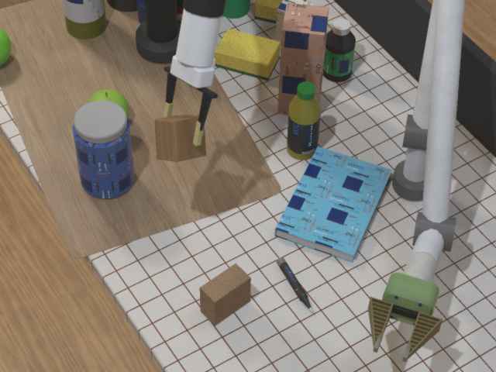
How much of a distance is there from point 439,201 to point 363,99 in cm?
38.5

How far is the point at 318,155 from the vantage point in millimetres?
1904

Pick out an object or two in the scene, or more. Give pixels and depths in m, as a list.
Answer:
- bottle (339,52): 1.988 m
- sponge (247,54): 2.031 m

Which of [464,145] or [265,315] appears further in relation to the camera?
[464,145]

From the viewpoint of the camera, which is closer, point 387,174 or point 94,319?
point 387,174

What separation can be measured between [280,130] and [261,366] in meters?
0.474

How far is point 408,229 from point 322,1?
56.9cm

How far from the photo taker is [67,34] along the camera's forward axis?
6.936ft

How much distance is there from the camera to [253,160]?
1919 millimetres

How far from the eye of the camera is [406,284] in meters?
1.584

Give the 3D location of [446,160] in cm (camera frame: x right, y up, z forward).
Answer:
(29.4, 3.8, 167.8)

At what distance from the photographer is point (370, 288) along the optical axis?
175.2 cm

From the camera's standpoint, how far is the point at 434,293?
1578 mm

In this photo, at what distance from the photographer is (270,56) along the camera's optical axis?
202.9 centimetres

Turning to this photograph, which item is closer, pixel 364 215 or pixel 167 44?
pixel 364 215

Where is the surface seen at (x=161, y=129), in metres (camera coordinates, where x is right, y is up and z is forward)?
(-0.124, 0.081, 1.630)

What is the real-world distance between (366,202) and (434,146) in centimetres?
20.1

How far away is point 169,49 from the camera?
204.3cm
